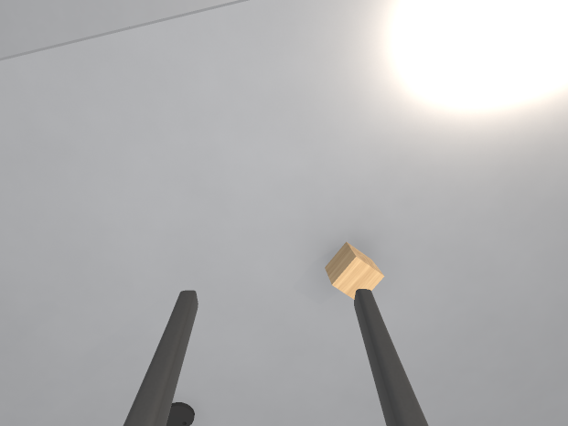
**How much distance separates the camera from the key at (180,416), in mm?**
275 millimeters.

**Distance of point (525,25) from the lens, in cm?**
Somewhere near 20 centimeters.

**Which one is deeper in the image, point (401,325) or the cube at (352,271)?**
Point (401,325) is more distant.

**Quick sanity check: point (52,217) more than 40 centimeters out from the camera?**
Nope.

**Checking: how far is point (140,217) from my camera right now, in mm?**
It's about 225 millimeters away.

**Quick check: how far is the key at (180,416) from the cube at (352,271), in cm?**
roughly 20 centimeters

